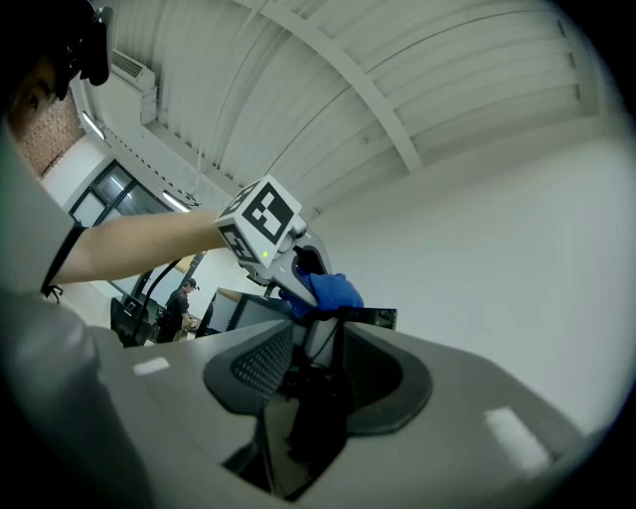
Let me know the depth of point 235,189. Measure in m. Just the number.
1.705
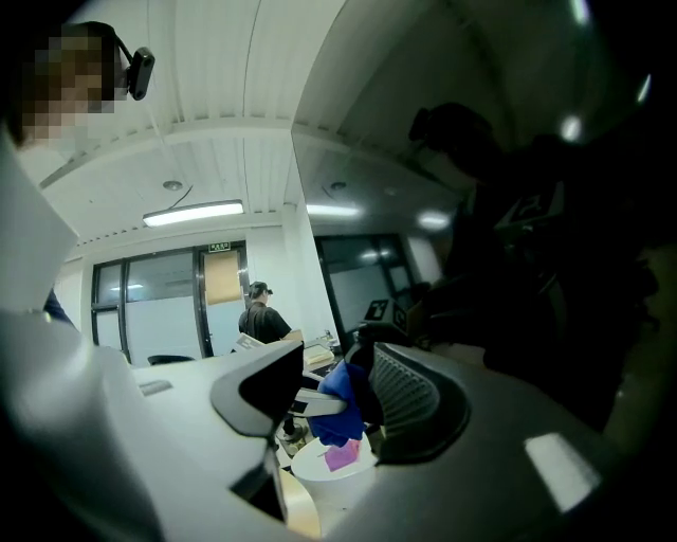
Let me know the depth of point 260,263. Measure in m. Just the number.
2.340
